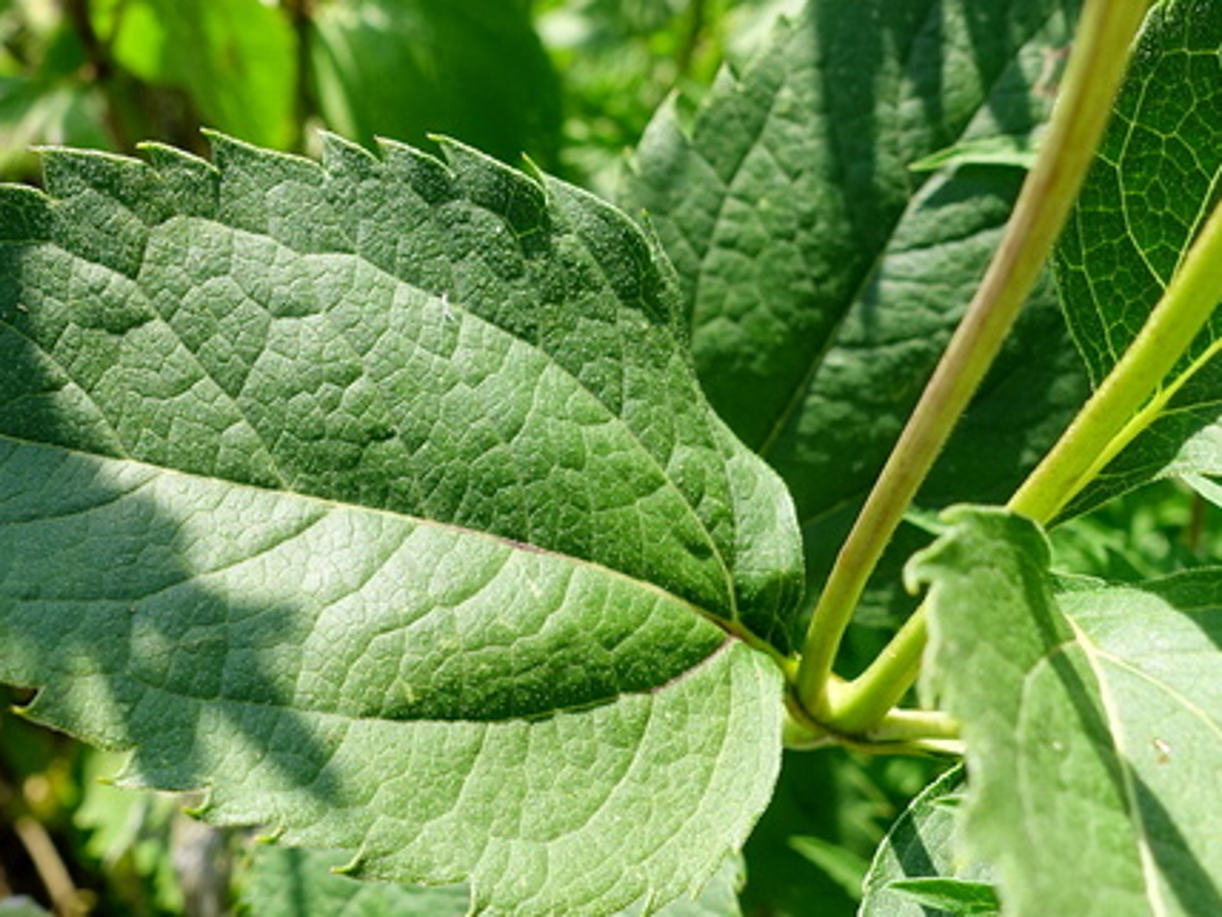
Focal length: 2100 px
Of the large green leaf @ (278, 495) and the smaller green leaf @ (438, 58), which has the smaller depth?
the large green leaf

